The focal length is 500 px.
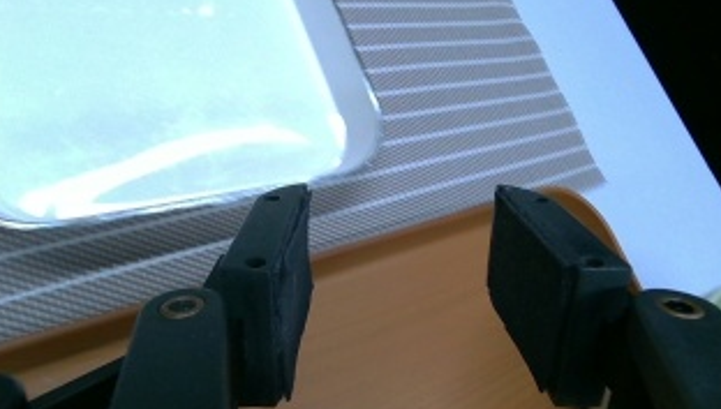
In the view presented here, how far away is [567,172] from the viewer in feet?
0.93

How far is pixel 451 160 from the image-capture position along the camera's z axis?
0.799ft

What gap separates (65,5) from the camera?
18.2 centimetres

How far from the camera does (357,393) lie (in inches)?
6.74

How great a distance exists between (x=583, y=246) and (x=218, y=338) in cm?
5.9

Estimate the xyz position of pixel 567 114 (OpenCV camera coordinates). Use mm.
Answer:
(126, -55, 306)

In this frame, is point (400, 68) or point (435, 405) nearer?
point (435, 405)

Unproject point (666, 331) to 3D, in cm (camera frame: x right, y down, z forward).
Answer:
(4.0, 1.7, 6.4)

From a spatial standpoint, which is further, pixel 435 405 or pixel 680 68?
pixel 680 68

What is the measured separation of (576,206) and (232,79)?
0.587 ft

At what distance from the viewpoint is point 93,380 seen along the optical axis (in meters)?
0.07

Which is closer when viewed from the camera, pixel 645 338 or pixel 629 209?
pixel 645 338

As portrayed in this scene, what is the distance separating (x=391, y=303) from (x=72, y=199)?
11.5 cm

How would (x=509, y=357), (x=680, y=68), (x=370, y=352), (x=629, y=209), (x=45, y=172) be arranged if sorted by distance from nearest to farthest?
(x=45, y=172) → (x=370, y=352) → (x=509, y=357) → (x=629, y=209) → (x=680, y=68)

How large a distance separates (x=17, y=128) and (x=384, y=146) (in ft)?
0.45

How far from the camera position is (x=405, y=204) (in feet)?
0.72

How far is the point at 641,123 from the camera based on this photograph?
348mm

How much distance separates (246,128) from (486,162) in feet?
0.41

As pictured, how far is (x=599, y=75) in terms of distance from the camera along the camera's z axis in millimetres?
346

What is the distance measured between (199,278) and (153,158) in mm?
45

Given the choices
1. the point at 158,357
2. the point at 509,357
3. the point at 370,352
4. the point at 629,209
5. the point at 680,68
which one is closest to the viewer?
the point at 158,357

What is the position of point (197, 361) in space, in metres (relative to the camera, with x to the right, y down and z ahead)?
(-0.020, 0.020, 0.062)

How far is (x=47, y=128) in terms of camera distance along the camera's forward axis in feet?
0.53
